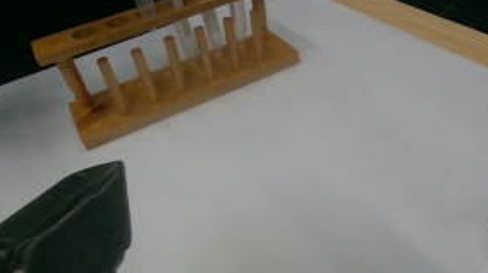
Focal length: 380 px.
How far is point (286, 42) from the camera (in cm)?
43.2
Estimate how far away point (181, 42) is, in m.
0.390
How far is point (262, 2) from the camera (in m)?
0.404
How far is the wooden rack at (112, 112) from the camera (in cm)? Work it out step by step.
Physical size: about 19.8 cm
Edge pixels: (72, 91), (264, 27)
Apparent size = sqrt((264 - 72)^2 + (91 - 27)^2) = 202 px
Depth = focal length * physical size / apparent size = 380 * 19.8 / 202 = 37.2 cm
